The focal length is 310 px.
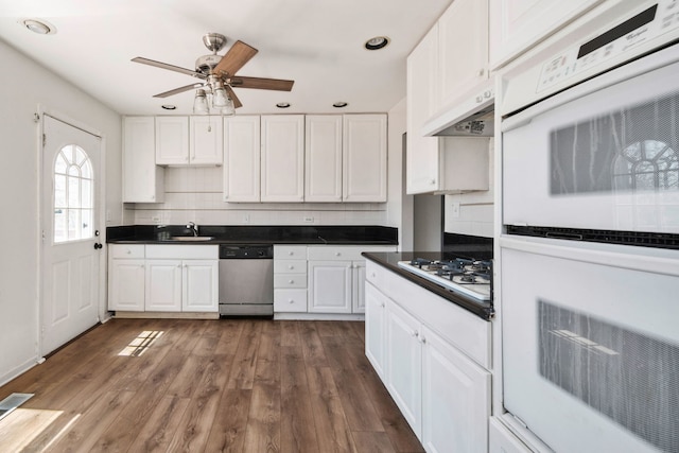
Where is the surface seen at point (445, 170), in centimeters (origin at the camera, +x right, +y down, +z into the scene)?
(62, -33, 182)

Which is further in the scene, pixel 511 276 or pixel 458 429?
pixel 458 429

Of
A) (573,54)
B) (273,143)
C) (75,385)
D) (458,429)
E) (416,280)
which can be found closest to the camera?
(573,54)

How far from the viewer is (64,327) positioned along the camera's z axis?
282 centimetres

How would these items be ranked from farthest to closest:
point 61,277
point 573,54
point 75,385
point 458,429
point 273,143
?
1. point 273,143
2. point 61,277
3. point 75,385
4. point 458,429
5. point 573,54

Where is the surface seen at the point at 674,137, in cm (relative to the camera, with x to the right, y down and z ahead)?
(53, -14, 50)

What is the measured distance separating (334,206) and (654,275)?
3.62 m

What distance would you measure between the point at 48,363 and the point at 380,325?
2.67 metres

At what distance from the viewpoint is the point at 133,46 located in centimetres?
228

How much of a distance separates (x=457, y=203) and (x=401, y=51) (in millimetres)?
1203

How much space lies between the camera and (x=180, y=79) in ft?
9.13

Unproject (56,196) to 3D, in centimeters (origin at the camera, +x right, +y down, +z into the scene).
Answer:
(-246, -26, 272)

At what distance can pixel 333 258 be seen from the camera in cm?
352

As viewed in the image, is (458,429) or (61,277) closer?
(458,429)

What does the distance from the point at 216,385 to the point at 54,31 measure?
2.62m

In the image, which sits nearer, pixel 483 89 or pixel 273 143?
pixel 483 89

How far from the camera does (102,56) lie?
95.4 inches

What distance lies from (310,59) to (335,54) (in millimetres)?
218

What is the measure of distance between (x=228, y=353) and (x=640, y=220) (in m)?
2.80

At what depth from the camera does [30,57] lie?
7.89ft

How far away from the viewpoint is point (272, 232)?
405 centimetres

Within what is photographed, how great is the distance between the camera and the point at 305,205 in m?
4.06

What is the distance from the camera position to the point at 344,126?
376 cm
